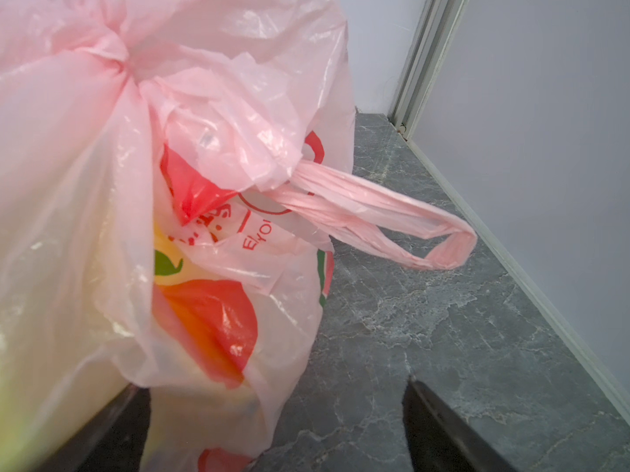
gripper line-up move for the thin pink plastic bag at (106, 191):
Left 4cm / up 6cm.
